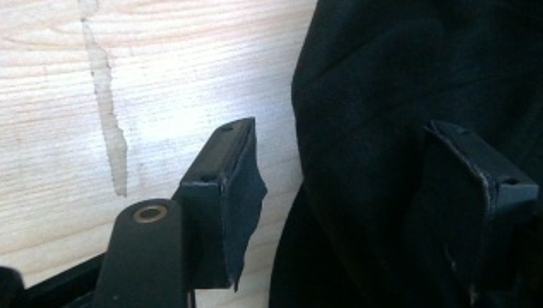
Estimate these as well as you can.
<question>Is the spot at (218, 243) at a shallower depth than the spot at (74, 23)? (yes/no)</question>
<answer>Yes</answer>
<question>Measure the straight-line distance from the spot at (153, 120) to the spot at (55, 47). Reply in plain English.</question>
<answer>That's roughly 6.3 cm.</answer>
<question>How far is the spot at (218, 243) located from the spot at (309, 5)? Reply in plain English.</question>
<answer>Roughly 14.7 cm in a straight line.</answer>
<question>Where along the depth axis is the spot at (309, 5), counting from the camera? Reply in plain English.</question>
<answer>The depth is 18.7 cm.</answer>
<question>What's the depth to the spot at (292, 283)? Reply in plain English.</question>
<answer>Depth: 14.8 cm.</answer>
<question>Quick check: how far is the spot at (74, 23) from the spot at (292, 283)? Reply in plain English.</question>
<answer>The distance is about 16.2 cm.</answer>
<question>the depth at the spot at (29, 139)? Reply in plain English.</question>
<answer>It's roughly 17.5 cm from the lens.</answer>
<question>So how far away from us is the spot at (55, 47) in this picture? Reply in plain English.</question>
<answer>18.6 cm from the camera.</answer>
